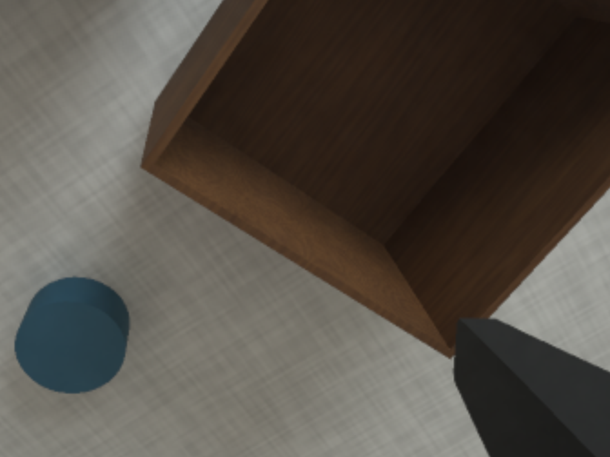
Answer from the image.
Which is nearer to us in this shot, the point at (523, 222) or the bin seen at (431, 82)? The point at (523, 222) is closer.
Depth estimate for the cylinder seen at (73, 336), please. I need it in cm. Estimated at 27.3 cm.
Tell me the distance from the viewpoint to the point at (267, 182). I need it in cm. Estimated at 25.6 cm.
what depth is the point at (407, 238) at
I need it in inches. 11.3 in, roughly.
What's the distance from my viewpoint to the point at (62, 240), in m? 0.277 m.
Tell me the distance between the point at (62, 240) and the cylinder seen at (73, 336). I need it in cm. About 4.2 cm apart.
